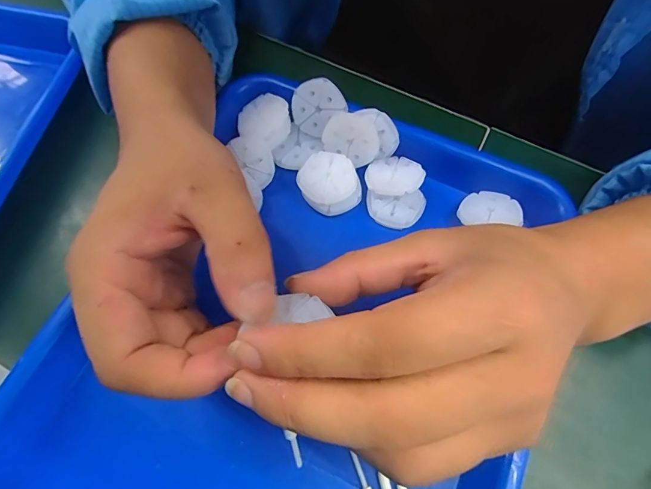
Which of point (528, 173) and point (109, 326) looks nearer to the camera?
point (109, 326)

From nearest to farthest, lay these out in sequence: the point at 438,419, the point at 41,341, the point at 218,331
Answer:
the point at 438,419 → the point at 218,331 → the point at 41,341

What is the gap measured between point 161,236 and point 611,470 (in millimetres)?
267

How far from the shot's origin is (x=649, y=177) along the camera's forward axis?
8.65 inches

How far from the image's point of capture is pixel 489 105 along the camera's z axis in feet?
1.120

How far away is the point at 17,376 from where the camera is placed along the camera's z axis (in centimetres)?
21.2

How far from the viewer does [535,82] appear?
32.3 cm

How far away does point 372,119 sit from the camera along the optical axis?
0.263 metres

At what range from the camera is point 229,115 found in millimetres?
286

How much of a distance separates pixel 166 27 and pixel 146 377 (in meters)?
0.197

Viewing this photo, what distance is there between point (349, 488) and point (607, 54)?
0.922 ft

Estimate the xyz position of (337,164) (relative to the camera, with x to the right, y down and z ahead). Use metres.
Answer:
(0.008, -0.054, 0.270)

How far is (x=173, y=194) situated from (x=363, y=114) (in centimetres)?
14.6

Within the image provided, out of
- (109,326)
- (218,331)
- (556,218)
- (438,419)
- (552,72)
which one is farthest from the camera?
(552,72)

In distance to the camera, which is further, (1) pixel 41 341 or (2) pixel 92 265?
(1) pixel 41 341

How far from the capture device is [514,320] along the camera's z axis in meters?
0.129

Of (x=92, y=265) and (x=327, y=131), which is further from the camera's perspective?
(x=327, y=131)

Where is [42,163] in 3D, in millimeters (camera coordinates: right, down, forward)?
(-197, -57, 288)

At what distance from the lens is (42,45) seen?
1.049ft

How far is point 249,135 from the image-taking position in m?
0.274

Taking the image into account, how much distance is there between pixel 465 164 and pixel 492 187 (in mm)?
25

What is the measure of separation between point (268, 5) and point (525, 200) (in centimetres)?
24.4

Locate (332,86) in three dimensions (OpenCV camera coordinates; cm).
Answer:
(0.5, -10.5, 26.7)
